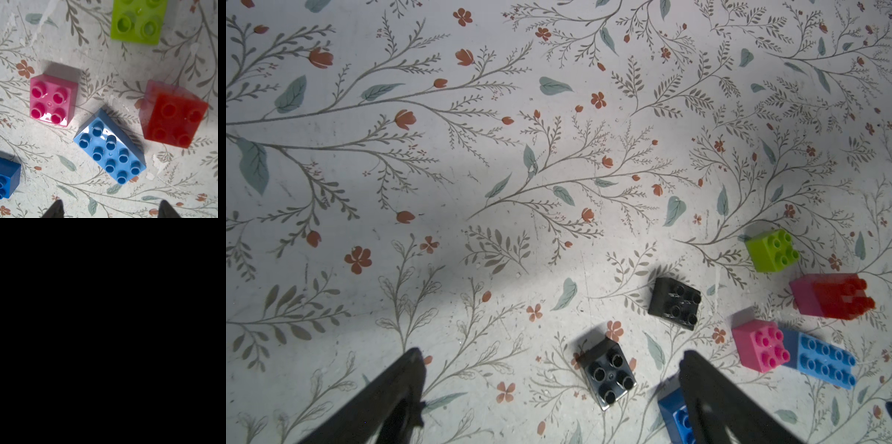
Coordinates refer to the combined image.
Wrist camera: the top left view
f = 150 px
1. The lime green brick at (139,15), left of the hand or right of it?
Right
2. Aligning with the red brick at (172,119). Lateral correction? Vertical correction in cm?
3.6 cm to the right, 4.7 cm up
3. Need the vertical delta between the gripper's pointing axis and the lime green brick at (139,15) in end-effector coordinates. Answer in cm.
10.1 cm up
